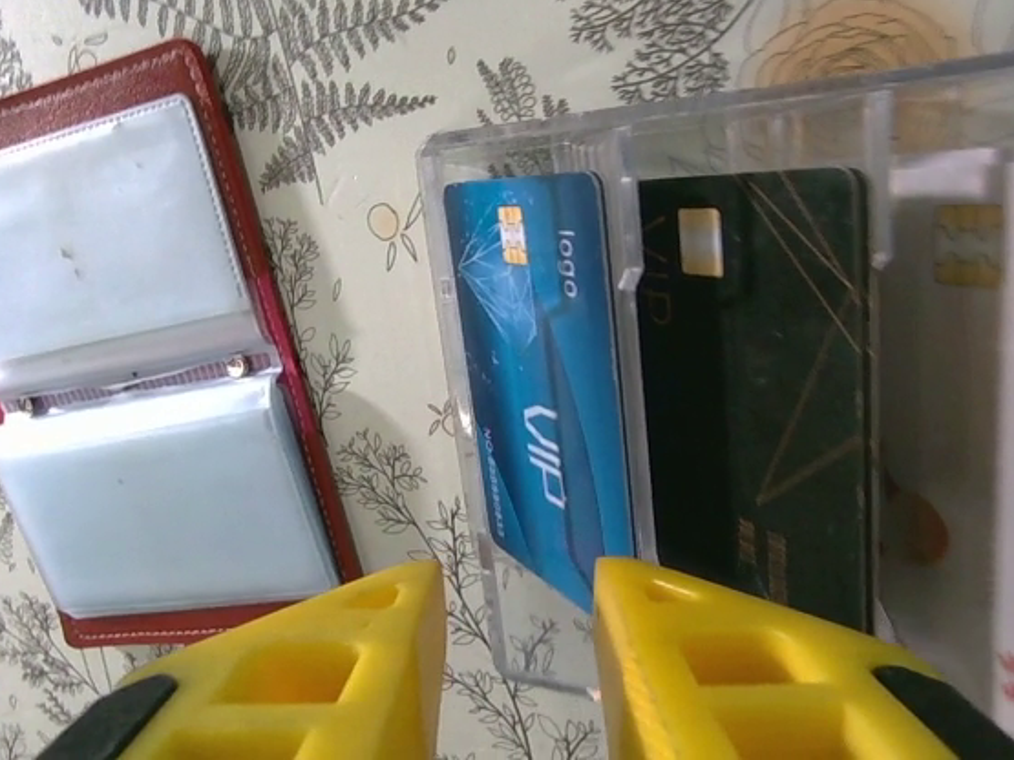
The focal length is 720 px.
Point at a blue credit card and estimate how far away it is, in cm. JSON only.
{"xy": [528, 238], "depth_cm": 12.8}
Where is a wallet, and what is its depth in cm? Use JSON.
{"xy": [97, 267], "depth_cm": 18.1}
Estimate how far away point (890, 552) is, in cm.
11.6
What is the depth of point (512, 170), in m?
0.157
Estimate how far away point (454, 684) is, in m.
0.197
